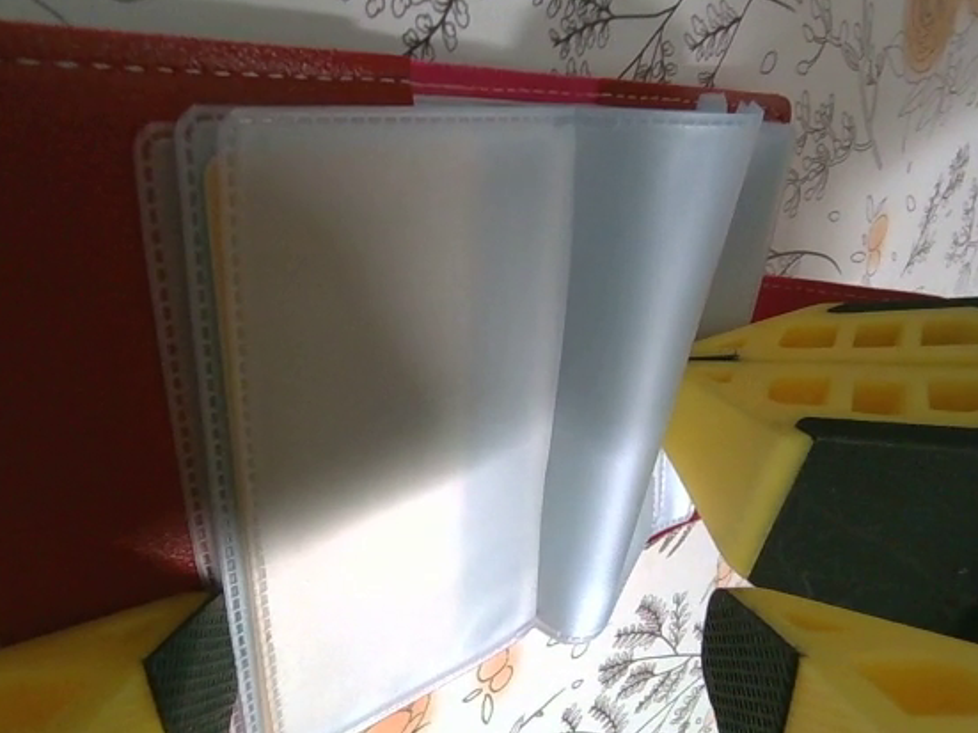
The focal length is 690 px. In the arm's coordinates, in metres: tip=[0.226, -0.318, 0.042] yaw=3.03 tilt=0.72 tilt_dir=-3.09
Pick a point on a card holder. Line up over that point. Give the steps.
Card holder: pixel (27, 295)
Where the gripper would land: (399, 566)
Offset right in the picture ≈ -0.040 m
Offset up in the picture ≈ 0.049 m
Picture right, in the arm's axes = (cos(yaw), sin(yaw)) = (cos(3.03), sin(3.03)) = (-0.994, 0.111)
Picture up, in the arm's axes = (-sin(yaw), cos(yaw)) = (-0.111, -0.994)
Move = offset right × picture right + offset up × picture up = -0.040 × (-0.994, 0.111) + 0.049 × (-0.111, -0.994) = (0.034, -0.053) m
Target = tip + move = (0.226, -0.318) + (0.034, -0.053) = (0.260, -0.371) m
Distance to move = √(0.034² + (-0.053)²) = 0.063 m
Lined up before moving (within 0.02 m)? 0.063 ≥ 0.02, so no
